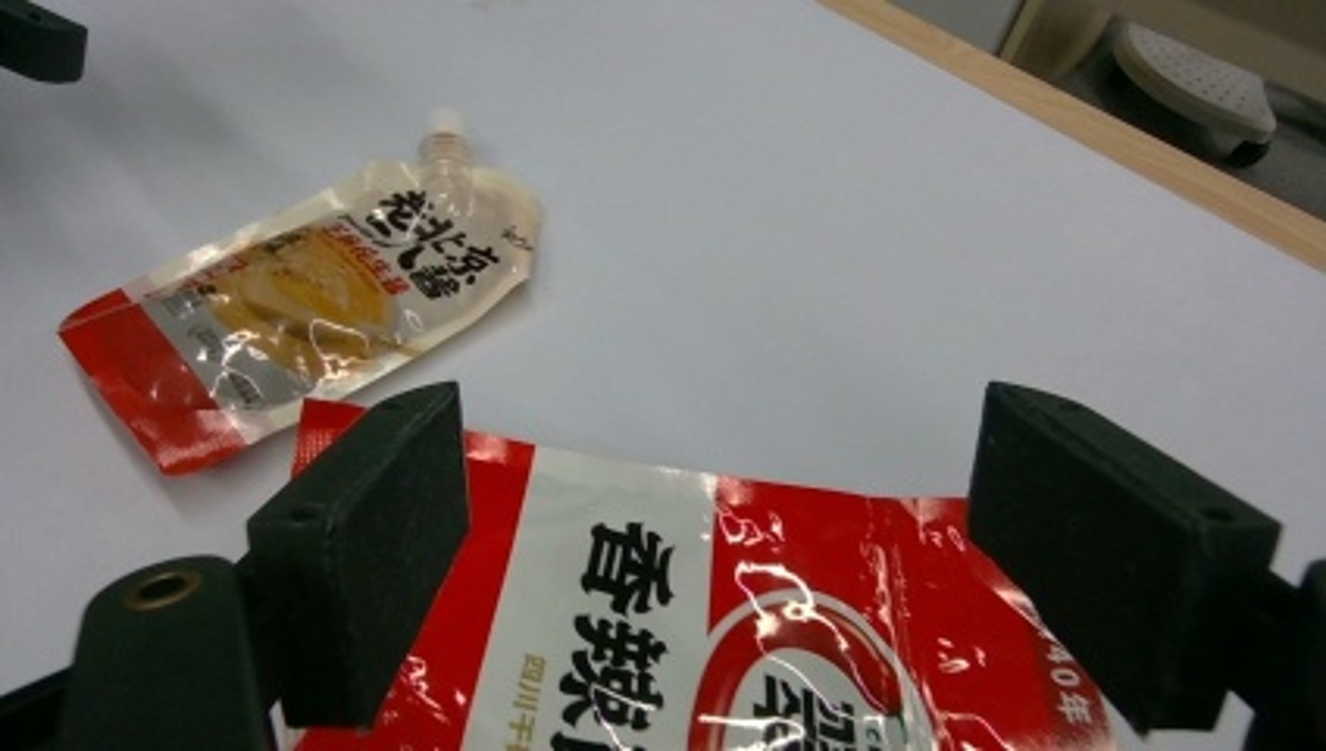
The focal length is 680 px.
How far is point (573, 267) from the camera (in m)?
0.268
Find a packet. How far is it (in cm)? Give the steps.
Location: (301, 305)
Endpoints: (113, 406), (516, 185)
Size in the image = √((516 − 113)² + (406 − 185)²) = 460 px
Actual size ≈ 15.8 cm
Depth = focal length × actual size / size in the image = 680 × 15.8 / 460 = 23.4 cm
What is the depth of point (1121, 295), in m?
0.288
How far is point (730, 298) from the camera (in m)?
0.265
